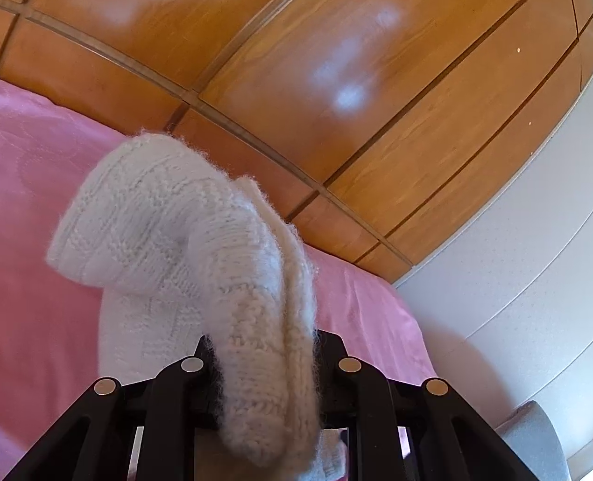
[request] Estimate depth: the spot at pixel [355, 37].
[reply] 443 millimeters
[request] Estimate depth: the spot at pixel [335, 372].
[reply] 81 millimeters
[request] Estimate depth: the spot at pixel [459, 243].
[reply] 1174 millimeters
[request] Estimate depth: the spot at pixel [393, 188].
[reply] 833 millimeters
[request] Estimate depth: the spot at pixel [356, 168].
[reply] 725 millimeters
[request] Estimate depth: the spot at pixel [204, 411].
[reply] 65 millimeters
